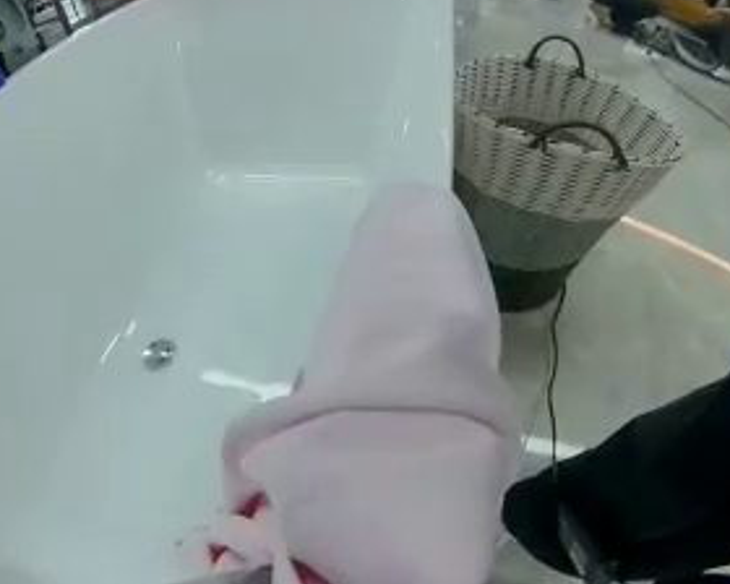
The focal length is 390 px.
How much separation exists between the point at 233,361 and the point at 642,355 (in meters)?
0.89

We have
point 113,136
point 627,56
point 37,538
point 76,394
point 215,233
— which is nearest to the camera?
point 37,538

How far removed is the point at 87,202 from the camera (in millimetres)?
677

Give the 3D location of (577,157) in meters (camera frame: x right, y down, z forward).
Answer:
(0.302, -0.201, 0.537)

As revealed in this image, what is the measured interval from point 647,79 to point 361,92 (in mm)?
2138

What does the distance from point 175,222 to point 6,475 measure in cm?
66.4

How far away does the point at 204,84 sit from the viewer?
920 millimetres

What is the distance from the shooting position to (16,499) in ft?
1.54

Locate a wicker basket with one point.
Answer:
(559, 152)

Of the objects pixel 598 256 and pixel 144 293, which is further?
pixel 598 256

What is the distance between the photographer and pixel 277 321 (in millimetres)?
751

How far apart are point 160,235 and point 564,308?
0.96 meters

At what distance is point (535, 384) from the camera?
2.500ft

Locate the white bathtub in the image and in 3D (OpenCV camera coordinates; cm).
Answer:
(14,204), at (-57.1, -17.3, 52.7)

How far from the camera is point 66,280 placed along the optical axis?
0.63m

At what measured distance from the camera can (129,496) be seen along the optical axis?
0.53 metres

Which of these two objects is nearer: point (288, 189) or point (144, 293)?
point (144, 293)

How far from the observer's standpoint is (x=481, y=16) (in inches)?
100.91

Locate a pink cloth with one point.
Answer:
[389,465]

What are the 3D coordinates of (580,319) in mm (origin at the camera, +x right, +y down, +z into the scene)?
(502, 50, 866)
